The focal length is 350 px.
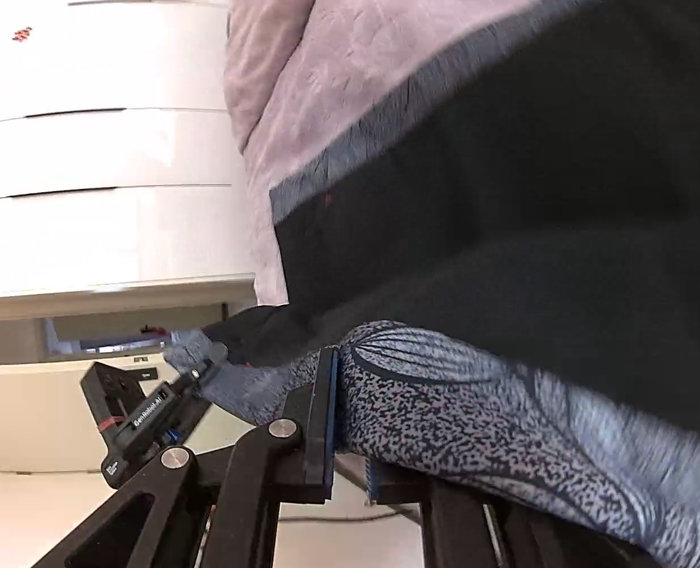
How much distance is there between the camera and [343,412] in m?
0.09

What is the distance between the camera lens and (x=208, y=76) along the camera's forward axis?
4.099 ft

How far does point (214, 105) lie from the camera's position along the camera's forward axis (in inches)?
50.19

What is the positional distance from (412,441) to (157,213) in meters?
1.36

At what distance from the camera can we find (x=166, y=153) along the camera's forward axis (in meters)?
1.18

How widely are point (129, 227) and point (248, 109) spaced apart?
875 millimetres

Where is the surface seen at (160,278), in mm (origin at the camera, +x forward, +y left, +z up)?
(1173, 711, 17)

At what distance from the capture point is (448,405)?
77mm

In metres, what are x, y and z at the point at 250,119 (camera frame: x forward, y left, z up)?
(0.541, 0.173, 0.285)

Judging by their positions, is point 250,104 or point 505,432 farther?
point 250,104

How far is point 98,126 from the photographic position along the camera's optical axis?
1007 millimetres

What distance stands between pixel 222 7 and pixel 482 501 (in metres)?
1.94

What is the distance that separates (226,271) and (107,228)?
1.672 ft

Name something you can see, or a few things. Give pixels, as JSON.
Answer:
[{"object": "open cream panel", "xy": [13, 413]}, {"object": "black cloth", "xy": [579, 225]}]

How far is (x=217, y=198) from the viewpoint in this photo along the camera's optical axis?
4.233ft

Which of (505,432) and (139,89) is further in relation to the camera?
(139,89)

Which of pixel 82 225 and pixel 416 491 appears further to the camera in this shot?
pixel 82 225

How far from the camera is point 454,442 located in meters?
0.07
